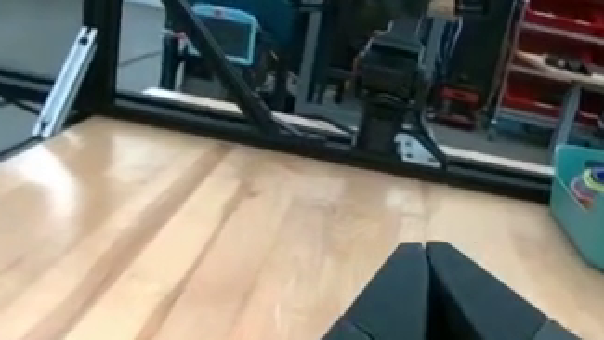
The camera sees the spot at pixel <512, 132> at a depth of 3705 mm.
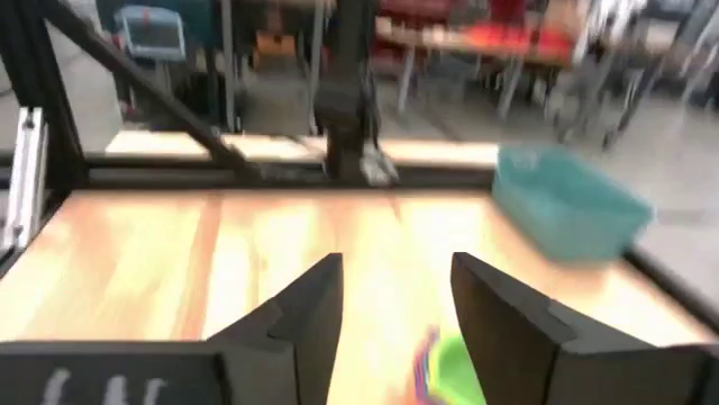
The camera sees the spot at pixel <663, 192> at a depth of 2740 mm.
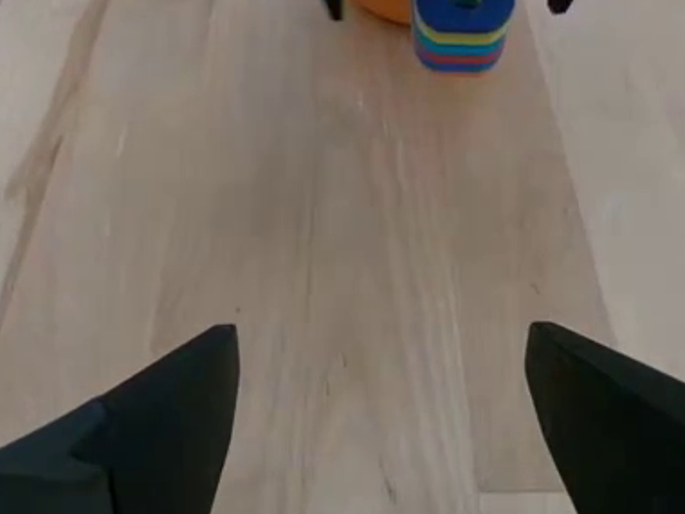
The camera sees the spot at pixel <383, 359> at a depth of 171 mm.
